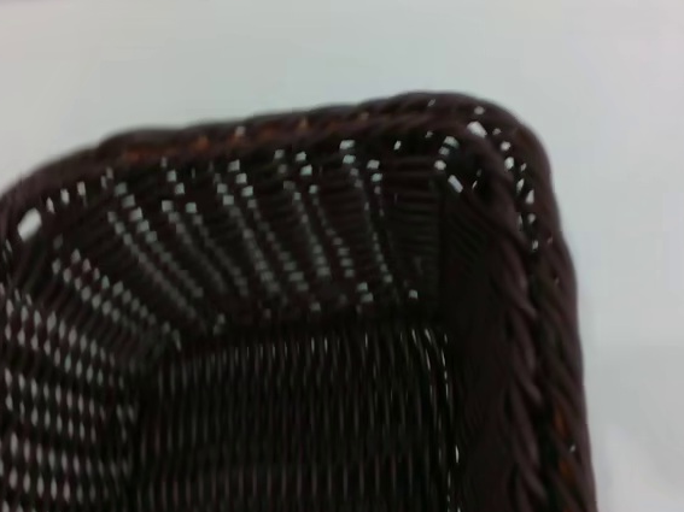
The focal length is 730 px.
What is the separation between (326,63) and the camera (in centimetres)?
40.3

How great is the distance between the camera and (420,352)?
0.300m

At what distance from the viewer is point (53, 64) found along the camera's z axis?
1.466 ft

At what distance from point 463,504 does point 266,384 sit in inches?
3.67

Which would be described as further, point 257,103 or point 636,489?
point 257,103

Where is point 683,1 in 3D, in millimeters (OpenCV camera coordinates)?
(174, -130, 376)

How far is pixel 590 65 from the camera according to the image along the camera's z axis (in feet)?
1.206

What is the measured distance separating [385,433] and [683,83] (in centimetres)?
22.0

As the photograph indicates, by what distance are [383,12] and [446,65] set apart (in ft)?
0.188

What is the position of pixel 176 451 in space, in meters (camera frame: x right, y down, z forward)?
(-0.067, 0.079, 0.298)

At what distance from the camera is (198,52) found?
0.428m

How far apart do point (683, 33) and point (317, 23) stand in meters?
0.193

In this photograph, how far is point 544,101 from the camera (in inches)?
14.24

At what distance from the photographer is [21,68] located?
1.478 feet

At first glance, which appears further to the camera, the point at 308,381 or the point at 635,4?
the point at 635,4

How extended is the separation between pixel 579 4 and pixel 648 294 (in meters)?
0.173

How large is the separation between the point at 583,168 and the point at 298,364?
0.159 metres

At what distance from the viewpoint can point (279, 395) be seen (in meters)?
0.302

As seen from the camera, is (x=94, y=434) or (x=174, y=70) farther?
(x=174, y=70)

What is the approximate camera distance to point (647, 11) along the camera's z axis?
1.239ft

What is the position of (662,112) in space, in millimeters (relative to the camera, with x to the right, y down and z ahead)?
(150, -67, 345)
